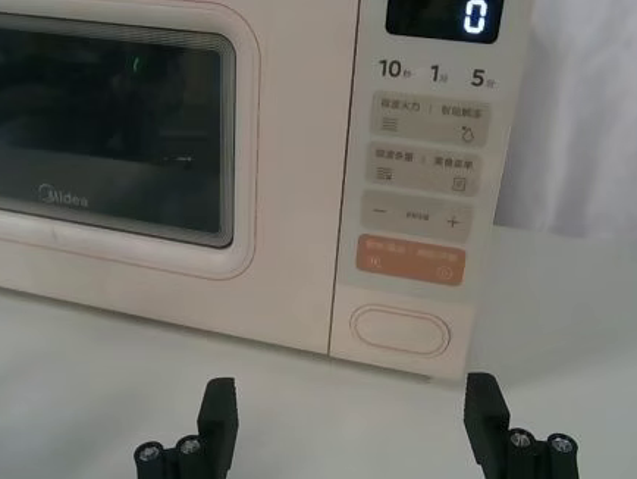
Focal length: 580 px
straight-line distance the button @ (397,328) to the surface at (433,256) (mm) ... 52
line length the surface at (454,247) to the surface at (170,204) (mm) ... 167
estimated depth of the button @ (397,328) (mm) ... 339
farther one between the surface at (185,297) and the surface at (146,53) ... surface at (185,297)
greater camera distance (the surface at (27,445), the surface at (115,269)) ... surface at (115,269)
